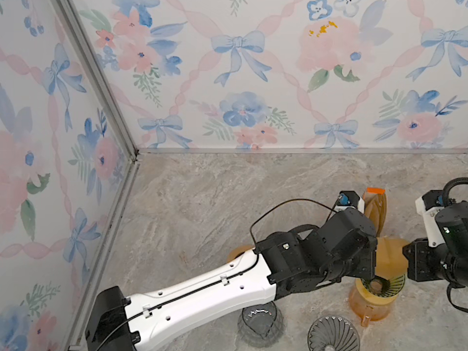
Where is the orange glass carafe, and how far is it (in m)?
(368, 307), 0.834 m
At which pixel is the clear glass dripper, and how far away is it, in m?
(335, 343), 0.823 m
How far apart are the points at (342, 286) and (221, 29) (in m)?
0.745
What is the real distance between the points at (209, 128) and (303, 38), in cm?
43.6
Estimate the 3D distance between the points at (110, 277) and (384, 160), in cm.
89.9
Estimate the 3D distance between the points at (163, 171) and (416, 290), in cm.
83.7
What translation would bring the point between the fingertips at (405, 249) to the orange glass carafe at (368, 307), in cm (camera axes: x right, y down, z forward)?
-4.0, 15.4, 13.4
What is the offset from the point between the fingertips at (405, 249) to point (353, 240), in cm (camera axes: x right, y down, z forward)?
-13.2, -4.2, -18.2
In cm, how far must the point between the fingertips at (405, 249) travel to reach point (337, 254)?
22.9
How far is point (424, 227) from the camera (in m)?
1.064
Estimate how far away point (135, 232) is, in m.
1.041
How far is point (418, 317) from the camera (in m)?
0.890
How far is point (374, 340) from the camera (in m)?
0.852
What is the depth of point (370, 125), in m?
1.216
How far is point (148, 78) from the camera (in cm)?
107.4
